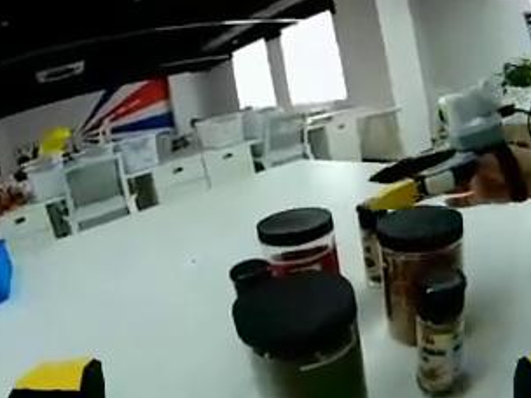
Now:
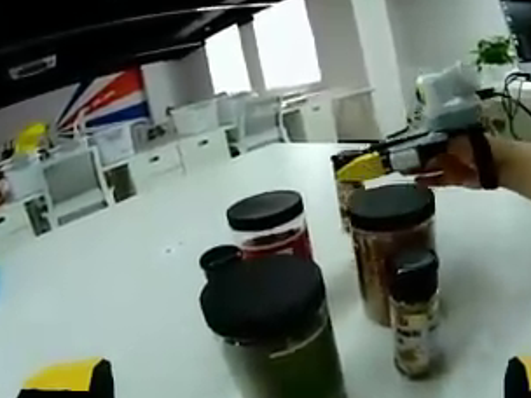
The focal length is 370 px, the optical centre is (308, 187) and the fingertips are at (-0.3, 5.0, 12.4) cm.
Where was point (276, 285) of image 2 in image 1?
[307, 300]
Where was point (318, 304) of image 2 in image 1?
[350, 321]
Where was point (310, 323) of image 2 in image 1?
[340, 339]
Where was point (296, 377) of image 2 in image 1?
[321, 391]
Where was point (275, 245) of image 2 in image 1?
[303, 260]
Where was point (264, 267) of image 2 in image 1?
[294, 282]
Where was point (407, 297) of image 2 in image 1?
[434, 317]
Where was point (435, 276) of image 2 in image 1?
[462, 297]
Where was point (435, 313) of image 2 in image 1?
[461, 333]
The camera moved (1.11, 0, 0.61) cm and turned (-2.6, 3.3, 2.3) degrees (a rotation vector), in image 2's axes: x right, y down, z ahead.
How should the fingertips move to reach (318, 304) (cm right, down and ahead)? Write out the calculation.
In image 1: (350, 321)
Lens distortion: too large to triangulate
Depth by eye ≈ 22.0 cm
Right of the camera ≈ 0.6 cm
Down from the camera ≈ 7.2 cm
From the fingertips = (right, down, depth) − fingertips = (0.6, 7.2, 22.0) − (-0.3, 5.0, 12.4) = (0.9, 2.2, 9.6) cm
Would the fingertips close on that exact spot? no
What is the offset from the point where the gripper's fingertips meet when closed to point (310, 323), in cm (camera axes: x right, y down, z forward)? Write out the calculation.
In image 1: (340, 339)
Lens distortion: too large to triangulate
Depth by eye ≈ 21.4 cm
Right of the camera ≈ 0.1 cm
Down from the camera ≈ 8.3 cm
From the fingertips = (right, down, depth) − fingertips = (0.1, 8.3, 21.4) − (-0.3, 5.0, 12.4) = (0.4, 3.3, 9.0) cm
Would the fingertips close on that exact spot? no
